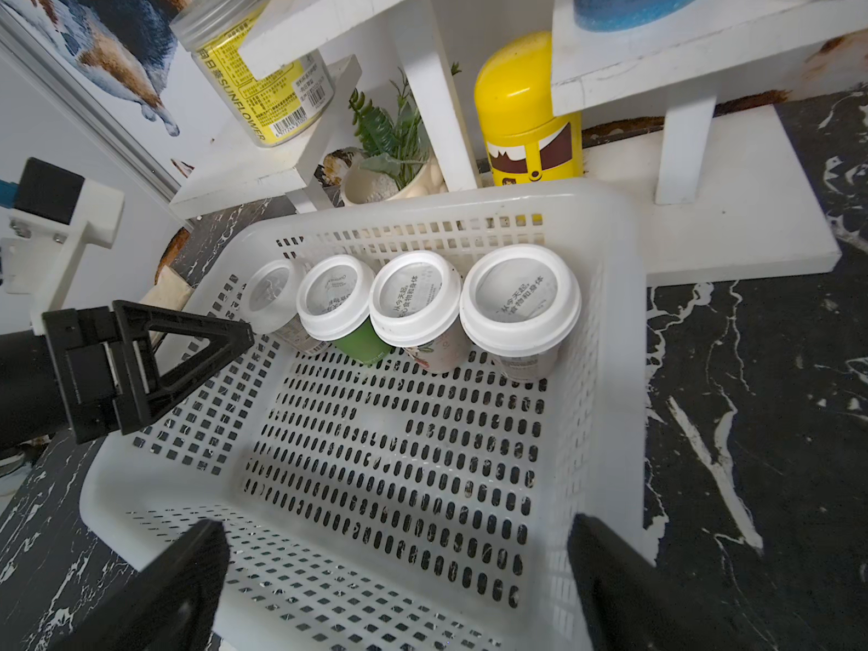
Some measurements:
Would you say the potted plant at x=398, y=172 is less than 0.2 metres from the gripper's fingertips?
Nope.
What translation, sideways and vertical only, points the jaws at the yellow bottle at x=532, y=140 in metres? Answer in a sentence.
Correction is 0.096 metres to the right and 0.081 metres up.
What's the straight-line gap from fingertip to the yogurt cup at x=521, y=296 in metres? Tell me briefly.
About 0.175 metres straight-line.
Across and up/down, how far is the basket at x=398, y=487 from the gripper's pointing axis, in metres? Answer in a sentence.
The sideways and vertical offset from the gripper's axis to the basket at x=398, y=487 is 0.002 metres to the left and 0.136 metres down.
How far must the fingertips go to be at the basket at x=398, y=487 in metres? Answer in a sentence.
The fingertips are 0.190 metres from the basket at x=398, y=487.
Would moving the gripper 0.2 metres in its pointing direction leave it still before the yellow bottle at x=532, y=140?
Yep.
